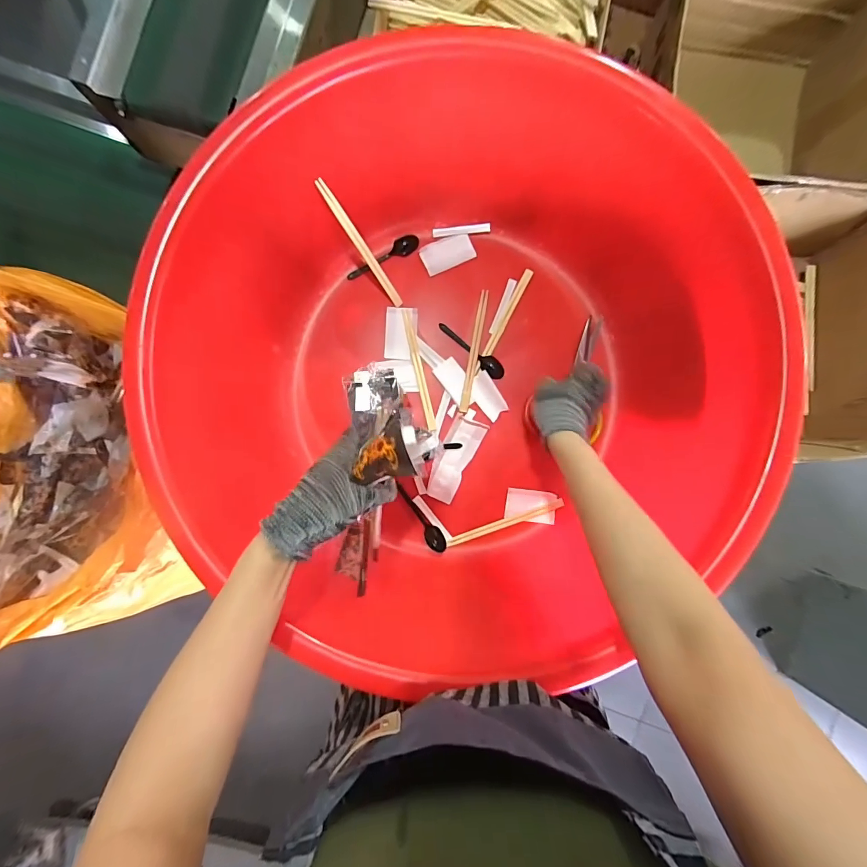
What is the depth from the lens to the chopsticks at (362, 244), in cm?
54.9
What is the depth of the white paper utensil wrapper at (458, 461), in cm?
60.4
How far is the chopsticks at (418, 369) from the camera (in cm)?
60.6
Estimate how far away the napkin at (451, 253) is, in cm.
61.6
